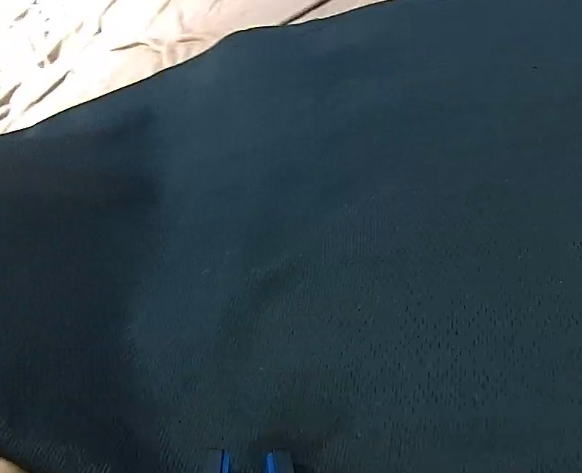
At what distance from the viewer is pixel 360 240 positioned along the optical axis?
0.16 m

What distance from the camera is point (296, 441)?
12.6cm

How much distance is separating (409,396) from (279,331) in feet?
0.16

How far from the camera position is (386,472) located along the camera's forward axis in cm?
11.4

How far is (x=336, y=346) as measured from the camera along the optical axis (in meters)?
0.14

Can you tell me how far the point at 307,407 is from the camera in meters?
0.13

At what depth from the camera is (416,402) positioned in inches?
4.90

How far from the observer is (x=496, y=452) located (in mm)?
110

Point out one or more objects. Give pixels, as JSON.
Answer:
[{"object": "black mesh garment", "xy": [398, 266]}]

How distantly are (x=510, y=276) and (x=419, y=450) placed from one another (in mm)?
63

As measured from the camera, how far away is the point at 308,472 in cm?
11.9

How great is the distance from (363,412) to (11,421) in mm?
115

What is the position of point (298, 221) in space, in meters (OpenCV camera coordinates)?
(0.003, -0.005, 0.175)

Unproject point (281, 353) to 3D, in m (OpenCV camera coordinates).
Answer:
(-0.003, 0.037, 0.145)
